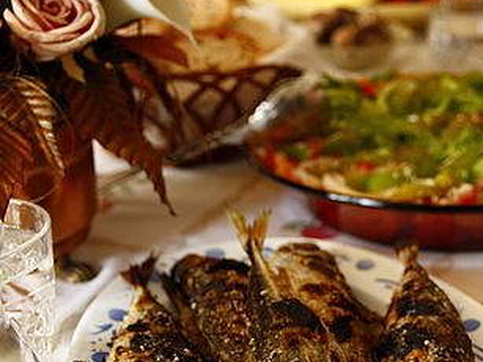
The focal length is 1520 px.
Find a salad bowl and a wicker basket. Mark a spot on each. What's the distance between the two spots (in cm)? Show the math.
Salad bowl: at (464, 197), depth ≈ 115.2 cm
Wicker basket: at (205, 104), depth ≈ 131.4 cm
Difference in the image plane ≈ 22.7 cm
Depth difference = 131.4 - 115.2 = 16.2 cm
Distance = sqrt(difference in the image plane^2 + depth difference^2) = sqrt(22.7^2 + 16.2^2) = 27.9 cm
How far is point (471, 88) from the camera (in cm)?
133.7
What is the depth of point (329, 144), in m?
1.24
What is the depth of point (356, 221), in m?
1.17
